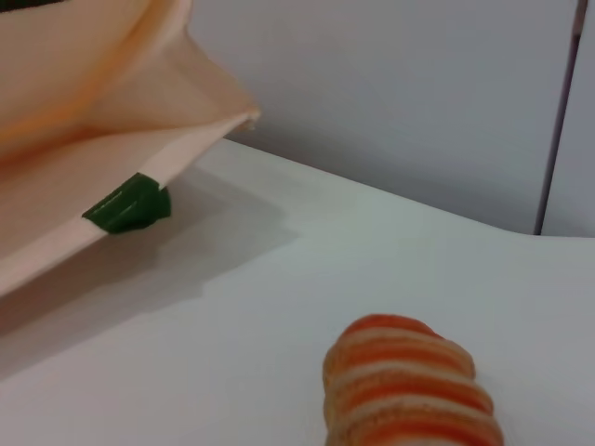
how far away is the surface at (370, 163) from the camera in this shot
47.0 cm
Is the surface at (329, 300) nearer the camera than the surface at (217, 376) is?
no
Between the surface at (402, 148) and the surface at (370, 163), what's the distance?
3.6 cm
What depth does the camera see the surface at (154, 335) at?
29.4 cm
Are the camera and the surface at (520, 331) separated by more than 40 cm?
no
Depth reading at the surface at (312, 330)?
29.1 cm
